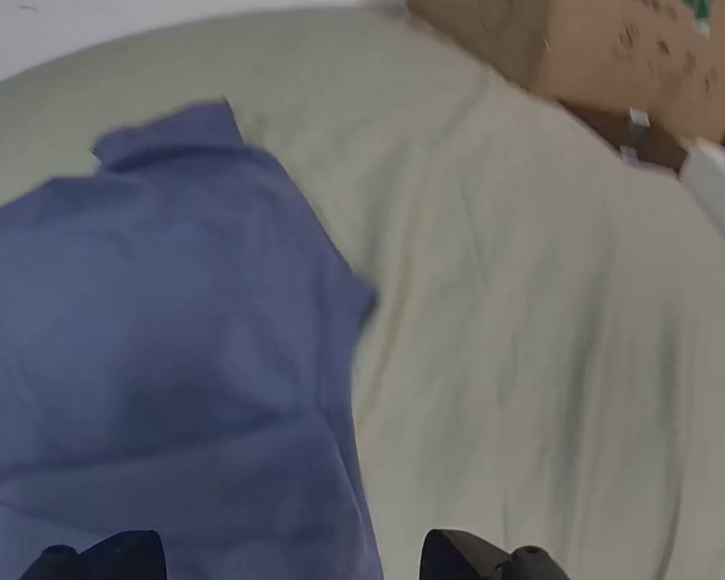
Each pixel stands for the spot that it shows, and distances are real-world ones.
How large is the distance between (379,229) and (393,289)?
0.058m

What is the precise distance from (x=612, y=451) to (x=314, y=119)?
396 mm

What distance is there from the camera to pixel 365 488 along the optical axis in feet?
0.607

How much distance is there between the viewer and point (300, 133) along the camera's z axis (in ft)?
1.298

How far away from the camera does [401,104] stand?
460 millimetres

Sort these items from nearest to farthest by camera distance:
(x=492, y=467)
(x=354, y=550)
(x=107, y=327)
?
(x=354, y=550) → (x=492, y=467) → (x=107, y=327)

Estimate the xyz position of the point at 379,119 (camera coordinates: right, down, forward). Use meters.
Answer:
(0.023, -0.184, 0.426)

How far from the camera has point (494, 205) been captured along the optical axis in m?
0.344

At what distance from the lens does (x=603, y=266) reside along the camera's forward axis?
31.5 centimetres

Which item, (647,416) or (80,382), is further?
(647,416)

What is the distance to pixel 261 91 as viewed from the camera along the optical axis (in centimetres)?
47.2

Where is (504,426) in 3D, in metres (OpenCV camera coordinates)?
(0.082, 0.073, 0.215)

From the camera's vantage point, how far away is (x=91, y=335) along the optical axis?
22.1 centimetres

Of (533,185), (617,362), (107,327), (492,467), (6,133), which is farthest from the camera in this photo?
(6,133)

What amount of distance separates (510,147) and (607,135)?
0.224 meters

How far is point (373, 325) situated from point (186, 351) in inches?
4.46

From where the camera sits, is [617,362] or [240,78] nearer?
[617,362]

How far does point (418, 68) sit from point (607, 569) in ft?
2.029

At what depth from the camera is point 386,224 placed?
1.019 ft

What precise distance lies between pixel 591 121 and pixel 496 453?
549mm

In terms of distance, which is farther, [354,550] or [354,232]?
[354,232]

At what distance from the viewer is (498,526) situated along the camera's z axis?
179 millimetres

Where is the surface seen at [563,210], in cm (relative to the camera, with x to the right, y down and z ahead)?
(18.7, -7.8, 35.7)
